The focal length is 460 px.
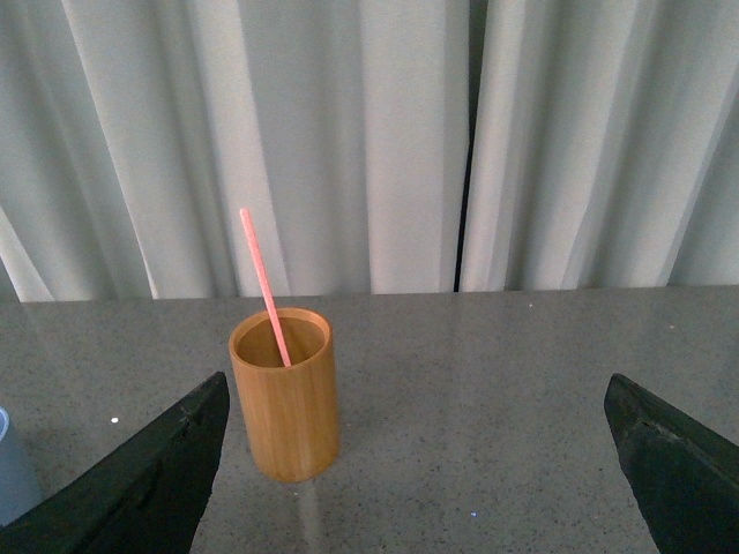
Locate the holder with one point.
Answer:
(285, 392)

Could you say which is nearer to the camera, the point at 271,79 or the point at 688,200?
the point at 271,79

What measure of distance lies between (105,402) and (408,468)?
327 millimetres

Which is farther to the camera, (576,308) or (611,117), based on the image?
(576,308)

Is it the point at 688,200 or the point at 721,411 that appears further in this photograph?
the point at 688,200

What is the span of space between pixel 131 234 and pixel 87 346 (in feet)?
0.524

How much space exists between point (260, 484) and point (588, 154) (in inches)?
20.60

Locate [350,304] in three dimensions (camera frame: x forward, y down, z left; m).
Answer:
(0.642, 0.030, 0.028)

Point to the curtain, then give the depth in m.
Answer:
(467, 150), 0.587 m

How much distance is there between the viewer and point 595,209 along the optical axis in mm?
613

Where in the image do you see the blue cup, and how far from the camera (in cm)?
[15,479], 33.6 cm

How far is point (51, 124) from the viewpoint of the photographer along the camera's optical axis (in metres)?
0.576

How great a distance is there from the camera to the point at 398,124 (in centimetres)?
54.2

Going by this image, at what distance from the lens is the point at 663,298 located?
0.650 meters

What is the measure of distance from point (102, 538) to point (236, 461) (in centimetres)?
39.0

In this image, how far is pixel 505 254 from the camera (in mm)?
656

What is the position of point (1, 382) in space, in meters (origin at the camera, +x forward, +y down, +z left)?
(0.515, 0.113, 0.417)

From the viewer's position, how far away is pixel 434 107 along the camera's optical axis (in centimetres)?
53.0

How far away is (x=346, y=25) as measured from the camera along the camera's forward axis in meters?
0.516

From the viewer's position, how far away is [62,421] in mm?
463
